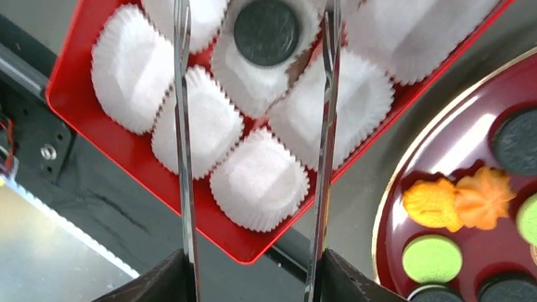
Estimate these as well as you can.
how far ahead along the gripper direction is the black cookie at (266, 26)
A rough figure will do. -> That'd be 174 mm.
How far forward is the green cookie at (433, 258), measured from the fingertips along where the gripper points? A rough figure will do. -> 72 mm or so.
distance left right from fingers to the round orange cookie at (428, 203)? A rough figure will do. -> Looks like 123 mm right.
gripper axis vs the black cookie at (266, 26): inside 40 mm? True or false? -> True
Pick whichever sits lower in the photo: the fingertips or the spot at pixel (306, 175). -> In the photo, the fingertips appear lower than the spot at pixel (306, 175).
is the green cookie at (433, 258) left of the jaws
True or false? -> False
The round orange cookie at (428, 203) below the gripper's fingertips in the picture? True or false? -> False.
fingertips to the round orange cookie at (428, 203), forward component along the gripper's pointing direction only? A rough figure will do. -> 89 mm or so.
